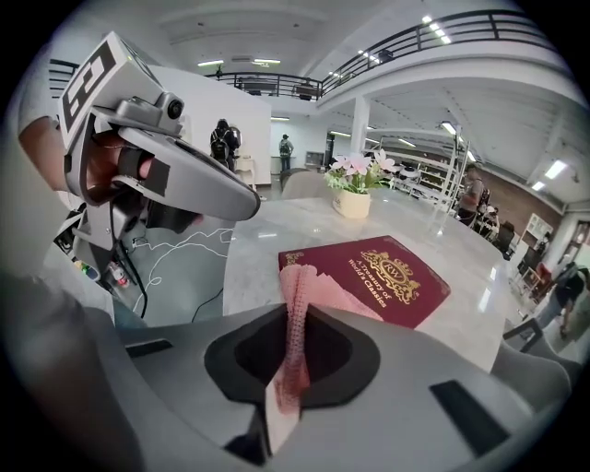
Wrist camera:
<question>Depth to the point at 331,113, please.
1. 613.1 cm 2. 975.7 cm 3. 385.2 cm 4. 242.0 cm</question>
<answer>3. 385.2 cm</answer>
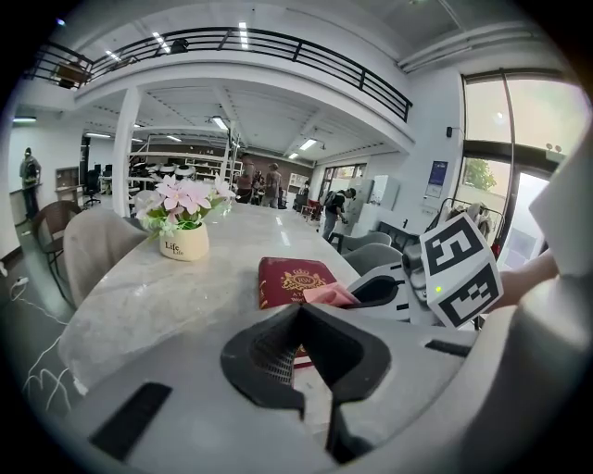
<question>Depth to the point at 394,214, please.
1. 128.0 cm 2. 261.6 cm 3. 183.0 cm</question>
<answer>2. 261.6 cm</answer>
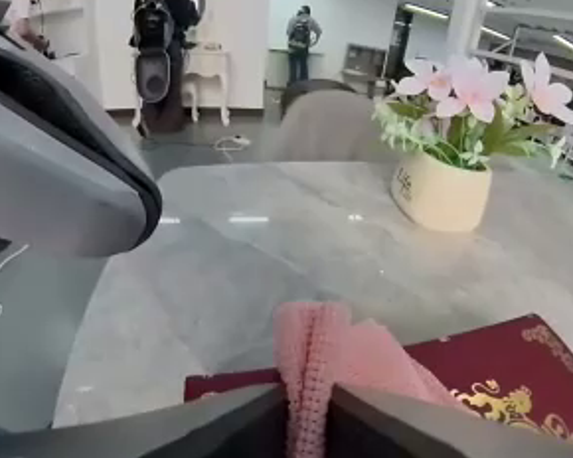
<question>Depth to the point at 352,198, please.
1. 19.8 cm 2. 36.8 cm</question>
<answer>2. 36.8 cm</answer>
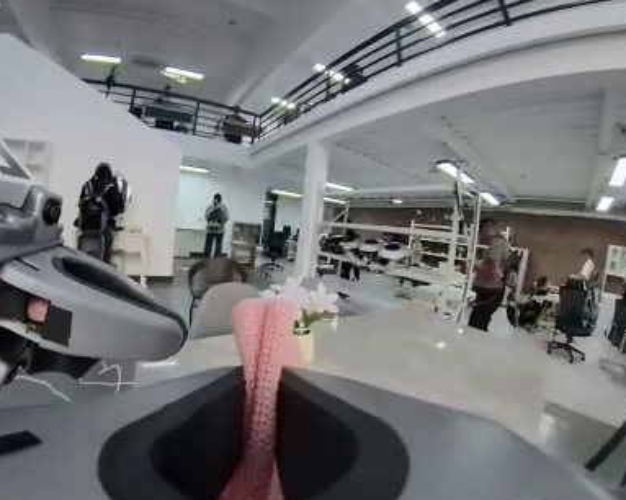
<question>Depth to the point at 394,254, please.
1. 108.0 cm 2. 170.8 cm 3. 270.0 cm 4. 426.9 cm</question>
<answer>3. 270.0 cm</answer>
